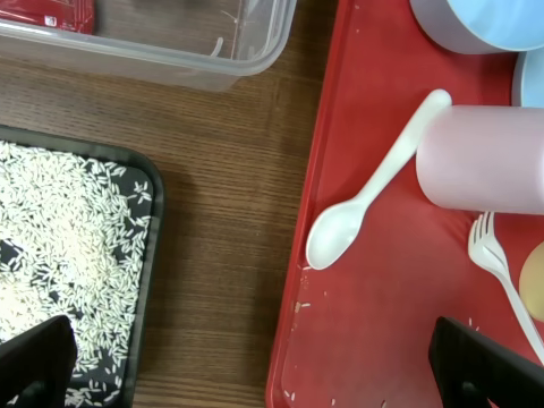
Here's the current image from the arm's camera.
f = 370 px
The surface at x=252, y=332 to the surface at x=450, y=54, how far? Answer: 0.253 meters
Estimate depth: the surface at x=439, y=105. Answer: 0.268 meters
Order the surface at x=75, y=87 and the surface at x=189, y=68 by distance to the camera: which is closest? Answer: the surface at x=189, y=68
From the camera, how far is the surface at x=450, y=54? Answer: 0.280 meters
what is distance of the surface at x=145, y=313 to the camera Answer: 0.244 meters
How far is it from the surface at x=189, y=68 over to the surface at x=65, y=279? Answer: 0.165 meters
